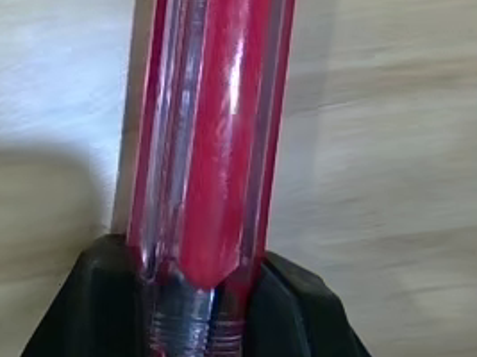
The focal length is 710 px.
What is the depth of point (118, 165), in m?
0.119
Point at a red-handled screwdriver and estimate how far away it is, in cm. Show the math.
Pixel: (209, 104)
Opposite edges: (138, 144), (274, 161)
Apparent size = sqrt((274 - 138)^2 + (161 - 144)^2) = 137 px
Actual size ≈ 2.0 cm
Distance from the camera = focal length * actual size / apparent size = 710 * 2.0 / 137 = 10.4 cm
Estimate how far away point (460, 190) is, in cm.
12.3
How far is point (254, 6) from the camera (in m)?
0.099
